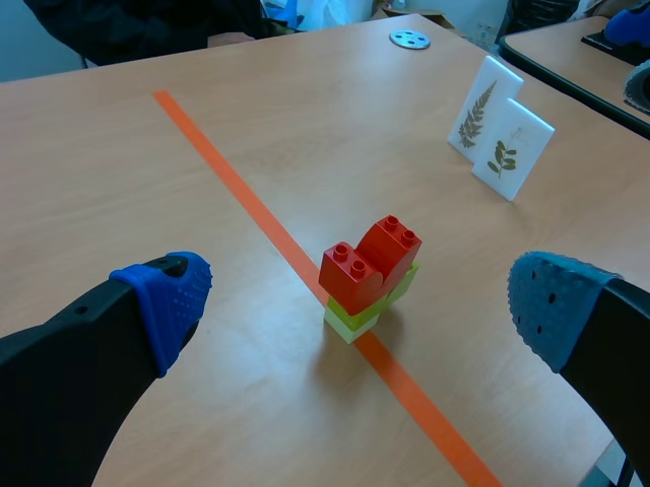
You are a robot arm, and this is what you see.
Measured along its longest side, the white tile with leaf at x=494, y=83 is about 10.8 cm.
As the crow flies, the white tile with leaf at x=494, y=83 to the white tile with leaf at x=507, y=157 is 8.0 cm.
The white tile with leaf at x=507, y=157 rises 8.9 cm from the tabletop.
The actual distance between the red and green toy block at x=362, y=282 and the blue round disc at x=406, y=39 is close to 58.4 cm.
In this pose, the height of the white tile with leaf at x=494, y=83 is 10.5 cm.
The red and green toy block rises 9.7 cm from the tabletop.
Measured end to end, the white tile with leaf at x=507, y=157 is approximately 9.1 cm.
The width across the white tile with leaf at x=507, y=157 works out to 5.6 cm.
